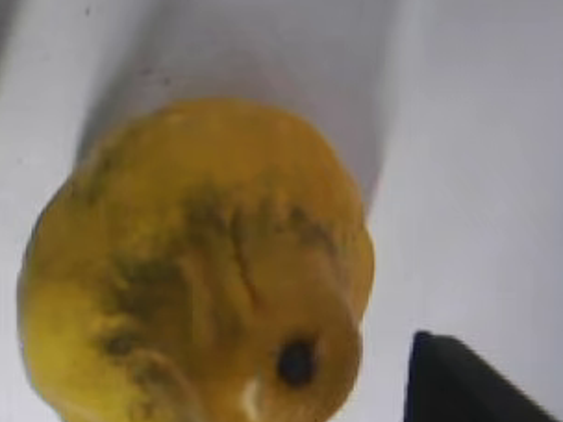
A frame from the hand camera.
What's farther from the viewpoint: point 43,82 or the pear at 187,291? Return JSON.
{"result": "point 43,82"}
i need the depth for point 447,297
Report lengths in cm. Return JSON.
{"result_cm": 21.6}
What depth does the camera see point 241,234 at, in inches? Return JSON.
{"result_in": 5.4}
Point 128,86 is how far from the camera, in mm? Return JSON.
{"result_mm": 202}
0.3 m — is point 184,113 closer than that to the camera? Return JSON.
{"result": true}
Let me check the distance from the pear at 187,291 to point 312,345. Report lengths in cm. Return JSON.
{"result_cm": 2.1}
